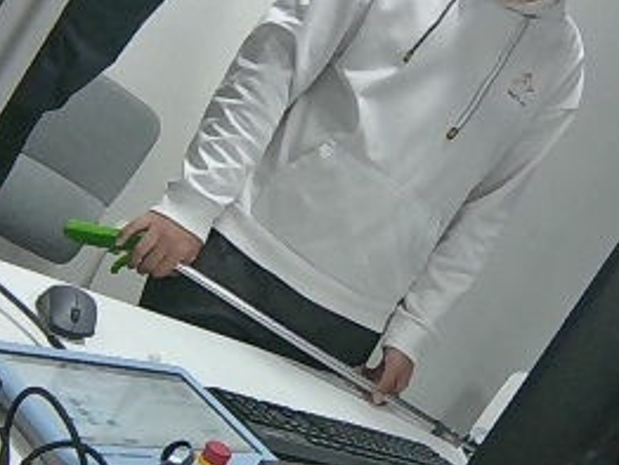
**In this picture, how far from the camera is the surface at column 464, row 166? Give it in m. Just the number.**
1.77

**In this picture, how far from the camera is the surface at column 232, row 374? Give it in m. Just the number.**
1.53

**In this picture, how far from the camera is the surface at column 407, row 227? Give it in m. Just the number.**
1.75

